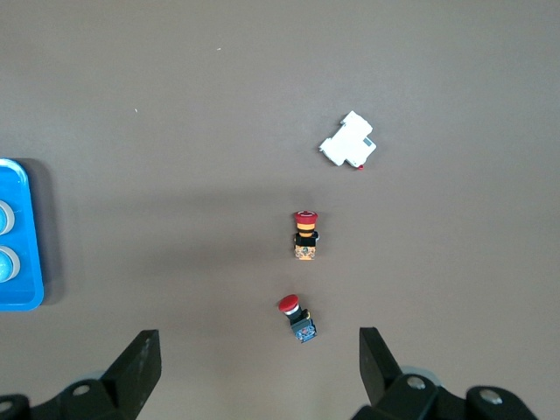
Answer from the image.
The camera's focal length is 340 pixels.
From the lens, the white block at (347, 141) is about 519 millimeters away.
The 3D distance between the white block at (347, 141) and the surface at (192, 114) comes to 253 millimeters.
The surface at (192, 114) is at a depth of 551 millimeters.
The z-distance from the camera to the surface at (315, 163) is 561 millimeters.
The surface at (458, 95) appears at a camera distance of 536 millimeters.
